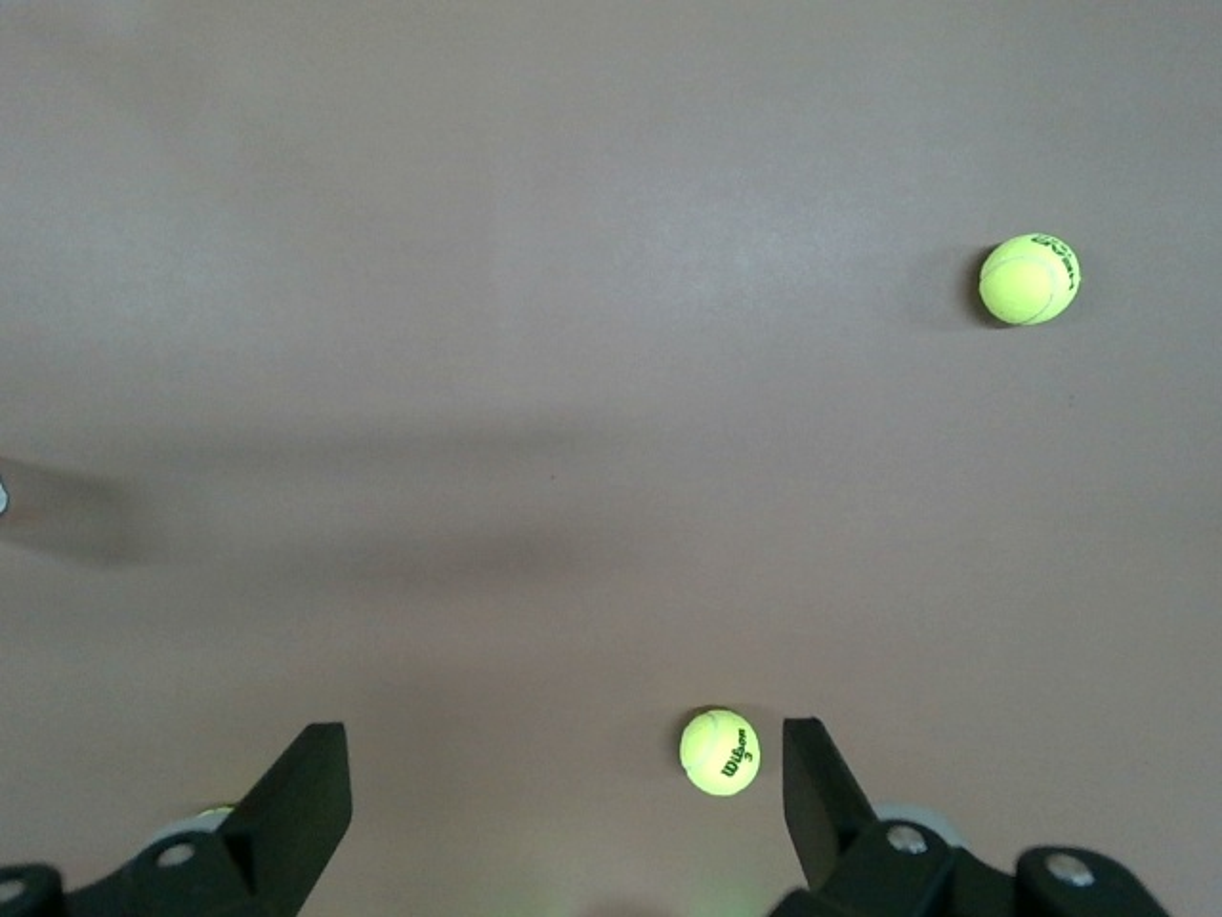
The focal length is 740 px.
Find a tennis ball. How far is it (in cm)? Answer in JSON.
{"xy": [1028, 276], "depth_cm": 53.8}
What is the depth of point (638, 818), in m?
0.69
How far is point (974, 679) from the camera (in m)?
0.65
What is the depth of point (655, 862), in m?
0.69
